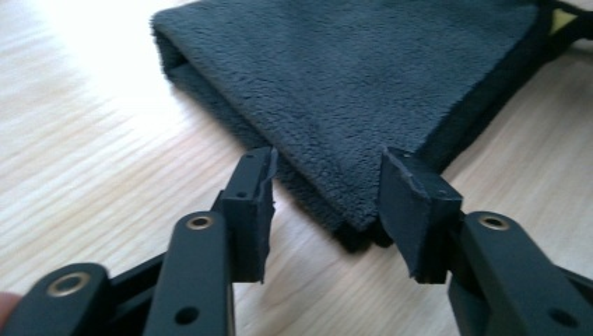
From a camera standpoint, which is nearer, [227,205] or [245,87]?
[227,205]

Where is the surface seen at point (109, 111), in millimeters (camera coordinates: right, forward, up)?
(-93, 152, 28)

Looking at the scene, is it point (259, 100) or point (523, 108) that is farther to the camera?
point (523, 108)

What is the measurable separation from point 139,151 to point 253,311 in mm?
88

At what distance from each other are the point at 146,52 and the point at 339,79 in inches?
4.63

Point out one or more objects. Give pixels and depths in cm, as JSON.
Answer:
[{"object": "towel", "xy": [364, 90], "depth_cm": 13.3}, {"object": "small yellow tag", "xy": [564, 23], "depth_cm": 18.3}]

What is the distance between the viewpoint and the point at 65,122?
148 millimetres

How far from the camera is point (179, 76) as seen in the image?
0.16 metres

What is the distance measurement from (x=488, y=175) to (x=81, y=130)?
19.0cm

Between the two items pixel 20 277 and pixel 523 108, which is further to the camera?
pixel 523 108

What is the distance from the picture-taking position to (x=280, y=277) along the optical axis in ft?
0.36

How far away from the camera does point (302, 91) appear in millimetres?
125

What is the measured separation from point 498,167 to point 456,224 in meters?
0.09

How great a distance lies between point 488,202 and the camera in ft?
0.41

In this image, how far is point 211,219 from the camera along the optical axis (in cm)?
6.8

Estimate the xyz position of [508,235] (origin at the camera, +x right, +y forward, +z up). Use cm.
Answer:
(4.4, 6.2, -1.4)

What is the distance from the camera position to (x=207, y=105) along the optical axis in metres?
0.15

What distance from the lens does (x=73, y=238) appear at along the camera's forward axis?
11.8cm
